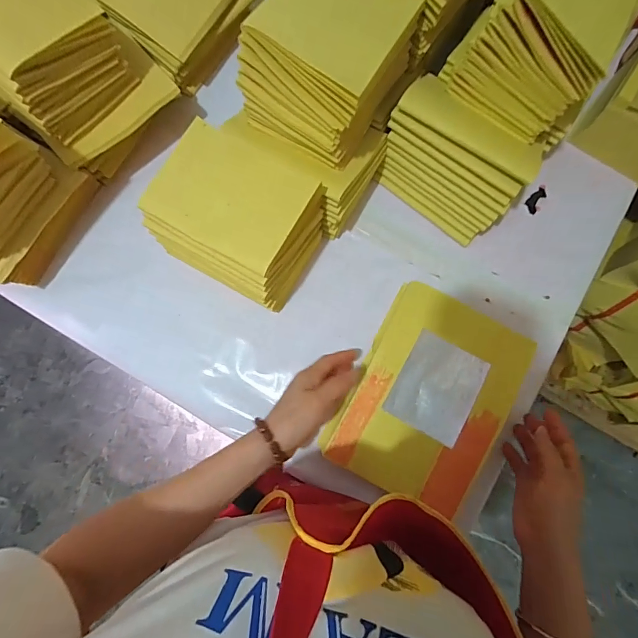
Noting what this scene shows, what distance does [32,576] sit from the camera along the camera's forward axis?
22.3 cm

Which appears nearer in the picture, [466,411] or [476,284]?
[466,411]

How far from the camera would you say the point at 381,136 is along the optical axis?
45.3 cm

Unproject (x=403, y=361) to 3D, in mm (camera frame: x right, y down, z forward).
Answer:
(96, 48, 444)

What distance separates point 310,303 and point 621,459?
53.18 inches

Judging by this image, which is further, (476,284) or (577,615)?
(476,284)

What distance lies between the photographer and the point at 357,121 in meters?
0.395

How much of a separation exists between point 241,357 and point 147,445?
1057 millimetres

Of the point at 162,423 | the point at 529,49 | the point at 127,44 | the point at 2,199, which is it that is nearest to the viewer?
the point at 529,49

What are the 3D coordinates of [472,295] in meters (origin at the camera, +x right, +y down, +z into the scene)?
(0.195, -0.030, 0.497)

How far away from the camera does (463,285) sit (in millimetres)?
500

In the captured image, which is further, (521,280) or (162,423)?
(162,423)

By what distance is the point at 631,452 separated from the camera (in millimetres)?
1253

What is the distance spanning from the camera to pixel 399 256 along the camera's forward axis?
1.656ft

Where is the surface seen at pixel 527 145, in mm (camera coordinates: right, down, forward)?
(235, -196, 441)

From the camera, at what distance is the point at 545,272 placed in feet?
1.648

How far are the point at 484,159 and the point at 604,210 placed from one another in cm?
23.2

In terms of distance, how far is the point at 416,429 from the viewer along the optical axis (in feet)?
1.417

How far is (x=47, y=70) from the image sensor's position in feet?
1.281

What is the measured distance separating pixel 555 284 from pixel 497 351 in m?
0.138

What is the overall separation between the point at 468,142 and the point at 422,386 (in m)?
0.267

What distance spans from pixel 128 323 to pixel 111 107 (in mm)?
259

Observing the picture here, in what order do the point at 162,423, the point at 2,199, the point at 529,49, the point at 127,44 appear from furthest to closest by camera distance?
the point at 162,423 > the point at 127,44 > the point at 2,199 > the point at 529,49
